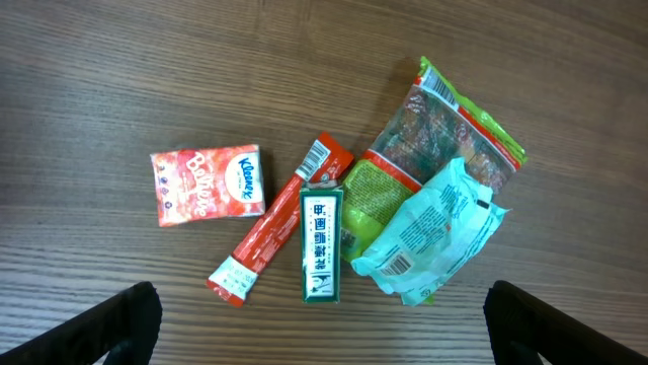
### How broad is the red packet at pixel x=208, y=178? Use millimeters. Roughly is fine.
I'd put it at 48mm.

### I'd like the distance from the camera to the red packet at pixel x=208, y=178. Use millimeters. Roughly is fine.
Its depth is about 225mm.

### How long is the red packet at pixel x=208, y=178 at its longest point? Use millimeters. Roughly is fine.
It's 71mm long.

